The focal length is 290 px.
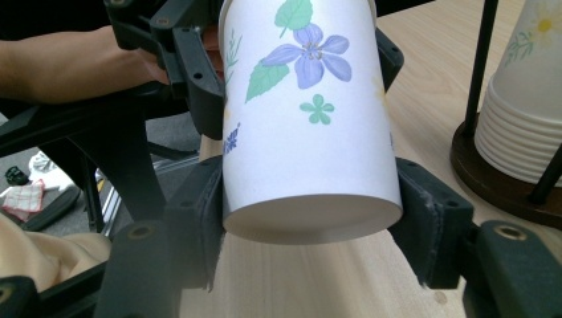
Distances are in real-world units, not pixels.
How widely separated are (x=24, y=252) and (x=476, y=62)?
0.382 metres

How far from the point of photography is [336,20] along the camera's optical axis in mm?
73

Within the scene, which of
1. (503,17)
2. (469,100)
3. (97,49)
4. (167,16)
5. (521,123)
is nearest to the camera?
(167,16)

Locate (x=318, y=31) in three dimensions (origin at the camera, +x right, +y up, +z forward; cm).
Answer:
(1.0, 3.2, 7.1)

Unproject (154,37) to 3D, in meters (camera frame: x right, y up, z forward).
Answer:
(-0.048, 0.046, 0.108)

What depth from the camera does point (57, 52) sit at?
0.311 metres

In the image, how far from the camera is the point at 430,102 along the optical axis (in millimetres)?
269

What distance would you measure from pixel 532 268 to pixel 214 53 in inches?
6.40

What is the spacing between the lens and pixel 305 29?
0.233ft

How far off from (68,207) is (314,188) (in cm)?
160.4

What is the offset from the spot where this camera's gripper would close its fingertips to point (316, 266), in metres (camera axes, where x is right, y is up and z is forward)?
(0.014, -0.062, 0.068)

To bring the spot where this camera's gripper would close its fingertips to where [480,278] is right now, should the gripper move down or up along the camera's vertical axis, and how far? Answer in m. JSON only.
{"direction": "down", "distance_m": 0.020}

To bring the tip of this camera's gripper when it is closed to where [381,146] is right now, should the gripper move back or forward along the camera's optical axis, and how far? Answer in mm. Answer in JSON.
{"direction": "back", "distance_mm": 43}

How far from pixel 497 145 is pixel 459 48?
20.3 cm

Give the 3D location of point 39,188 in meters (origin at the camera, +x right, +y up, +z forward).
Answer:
(-1.266, -0.160, 1.499)

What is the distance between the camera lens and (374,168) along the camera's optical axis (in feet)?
0.218

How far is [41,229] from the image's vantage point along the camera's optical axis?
1258 millimetres

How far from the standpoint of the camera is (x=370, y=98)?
2.80 inches

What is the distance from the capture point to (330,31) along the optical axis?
0.235ft

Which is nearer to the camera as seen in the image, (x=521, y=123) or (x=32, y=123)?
(x=521, y=123)

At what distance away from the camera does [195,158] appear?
140.6cm

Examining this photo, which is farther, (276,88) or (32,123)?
(32,123)

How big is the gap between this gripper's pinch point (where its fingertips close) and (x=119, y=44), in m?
0.097

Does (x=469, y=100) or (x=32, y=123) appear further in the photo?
(x=32, y=123)

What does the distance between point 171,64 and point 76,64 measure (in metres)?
0.284

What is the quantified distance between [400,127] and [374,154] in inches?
8.13

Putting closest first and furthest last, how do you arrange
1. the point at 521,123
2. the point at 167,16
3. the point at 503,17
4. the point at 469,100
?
the point at 167,16 < the point at 521,123 < the point at 469,100 < the point at 503,17
